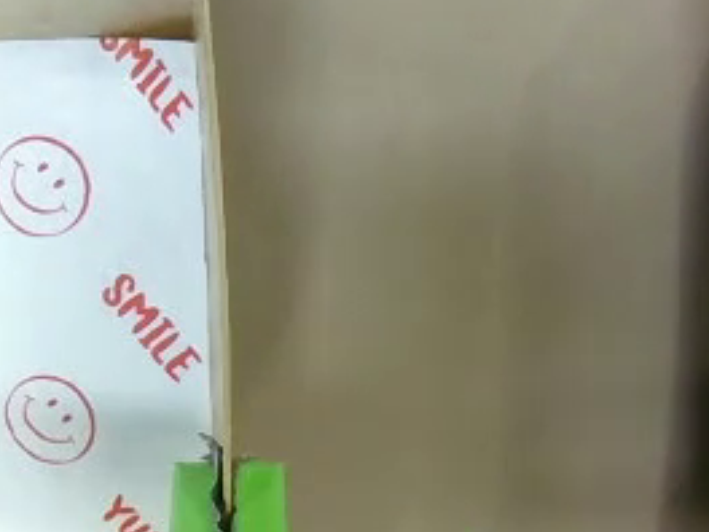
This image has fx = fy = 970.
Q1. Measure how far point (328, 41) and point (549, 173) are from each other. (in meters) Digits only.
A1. 0.043

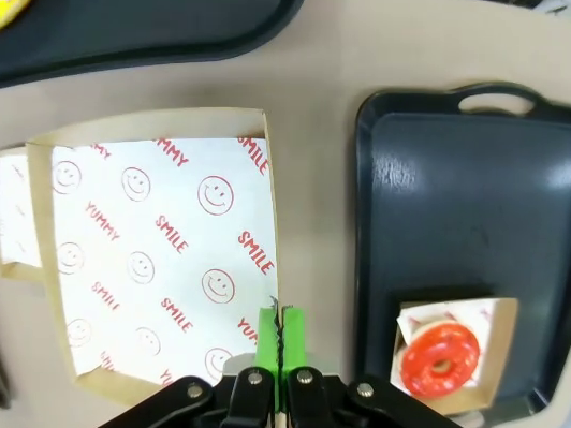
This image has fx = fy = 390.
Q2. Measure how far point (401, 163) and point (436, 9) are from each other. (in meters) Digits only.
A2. 0.157

